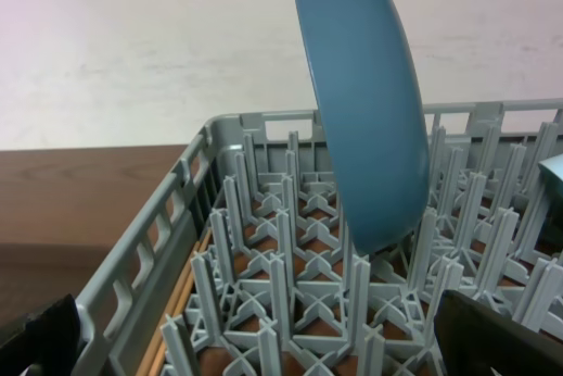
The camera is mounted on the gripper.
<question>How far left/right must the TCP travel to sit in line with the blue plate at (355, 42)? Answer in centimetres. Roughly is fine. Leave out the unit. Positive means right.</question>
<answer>5</answer>
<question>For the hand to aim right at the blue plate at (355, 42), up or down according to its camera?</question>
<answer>up</answer>
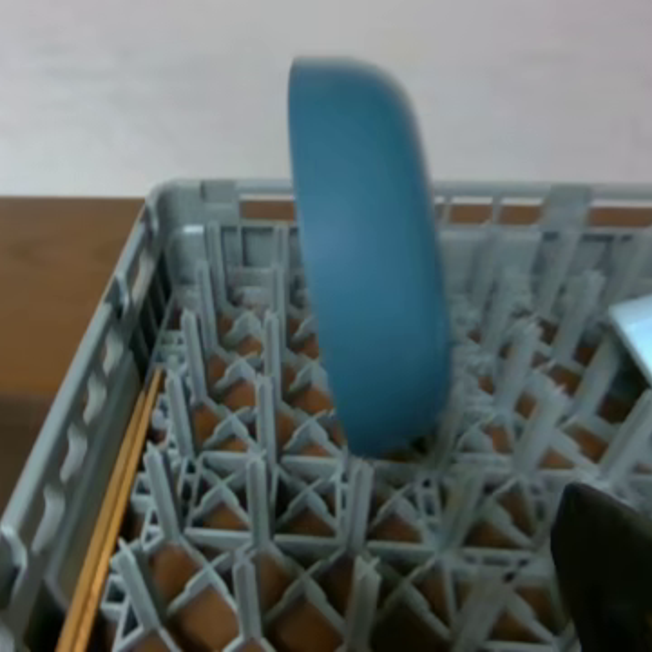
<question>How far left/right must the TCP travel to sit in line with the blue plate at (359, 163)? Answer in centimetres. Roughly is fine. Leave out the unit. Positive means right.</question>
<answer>4</answer>
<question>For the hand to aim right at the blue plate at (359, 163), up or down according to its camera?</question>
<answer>up</answer>
